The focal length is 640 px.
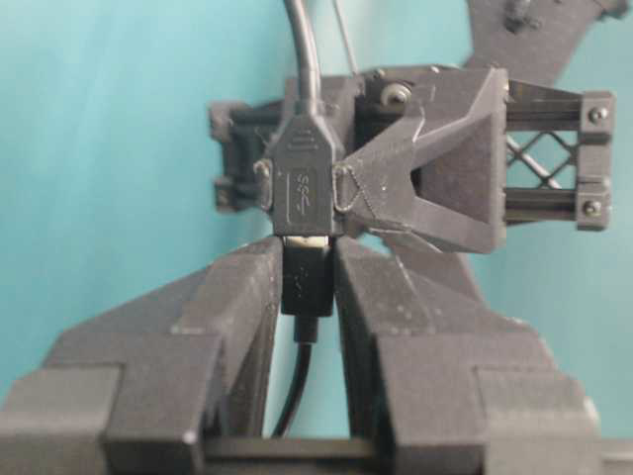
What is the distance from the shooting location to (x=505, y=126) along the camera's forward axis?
0.154 meters

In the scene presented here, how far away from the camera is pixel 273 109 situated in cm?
19.6

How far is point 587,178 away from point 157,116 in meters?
0.264

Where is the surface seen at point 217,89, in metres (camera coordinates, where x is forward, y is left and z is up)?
(0.402, 0.059, 0.098)

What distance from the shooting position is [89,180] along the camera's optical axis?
1.047ft

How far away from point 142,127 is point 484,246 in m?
0.248

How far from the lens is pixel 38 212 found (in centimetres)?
29.1

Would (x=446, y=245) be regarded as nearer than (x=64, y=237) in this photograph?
Yes

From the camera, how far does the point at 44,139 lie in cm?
28.9

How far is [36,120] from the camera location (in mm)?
284

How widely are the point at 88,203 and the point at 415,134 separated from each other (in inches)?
9.36

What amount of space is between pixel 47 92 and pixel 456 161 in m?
0.210

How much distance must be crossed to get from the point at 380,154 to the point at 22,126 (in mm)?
220

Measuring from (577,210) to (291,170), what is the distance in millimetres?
73

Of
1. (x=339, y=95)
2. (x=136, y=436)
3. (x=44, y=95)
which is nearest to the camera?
(x=136, y=436)

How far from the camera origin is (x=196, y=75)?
381mm

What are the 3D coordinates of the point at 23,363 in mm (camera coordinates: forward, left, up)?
(300, 135, -55)

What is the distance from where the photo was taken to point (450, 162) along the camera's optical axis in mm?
153

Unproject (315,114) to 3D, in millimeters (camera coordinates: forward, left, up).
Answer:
(121, -1, 25)

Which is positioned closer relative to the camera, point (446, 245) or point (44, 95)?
point (446, 245)

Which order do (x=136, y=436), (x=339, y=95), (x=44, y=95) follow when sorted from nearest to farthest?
(x=136, y=436), (x=339, y=95), (x=44, y=95)

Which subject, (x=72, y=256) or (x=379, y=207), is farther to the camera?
(x=72, y=256)

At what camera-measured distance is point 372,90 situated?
0.180 m
